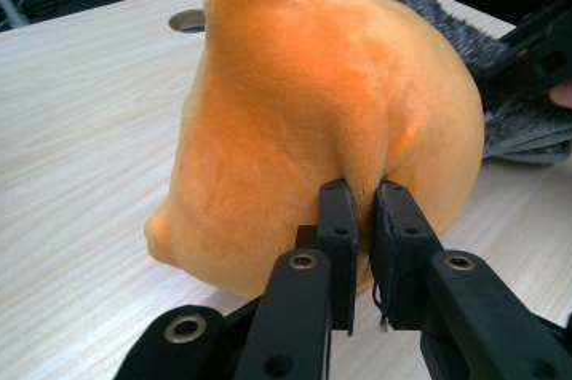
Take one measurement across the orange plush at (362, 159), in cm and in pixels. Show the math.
Real size ~ 10.3 cm
Edges: (184, 113), (470, 188)
Size in the image = sqrt((470 - 184)**2 + (188 - 113)**2) = 296 px
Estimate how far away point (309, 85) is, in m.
0.092
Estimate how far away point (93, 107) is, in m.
0.249
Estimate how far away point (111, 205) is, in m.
0.197
